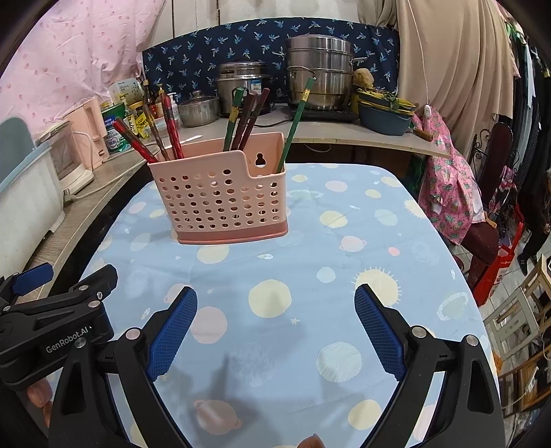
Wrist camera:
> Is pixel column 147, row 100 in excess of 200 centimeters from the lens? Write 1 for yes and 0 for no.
0
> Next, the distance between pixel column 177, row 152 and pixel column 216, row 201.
Roughly 10.1 centimeters
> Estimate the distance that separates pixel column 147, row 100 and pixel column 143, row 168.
Roughly 57.3 centimeters
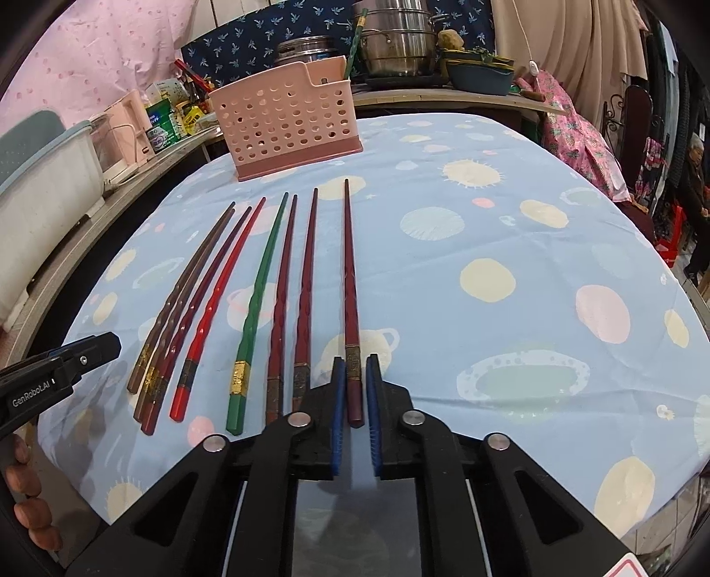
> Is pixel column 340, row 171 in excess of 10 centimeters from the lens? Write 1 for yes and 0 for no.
1
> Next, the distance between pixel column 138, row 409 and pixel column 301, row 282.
Roughly 14.3 centimeters
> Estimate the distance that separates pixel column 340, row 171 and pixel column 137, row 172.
Roughly 57.2 centimeters
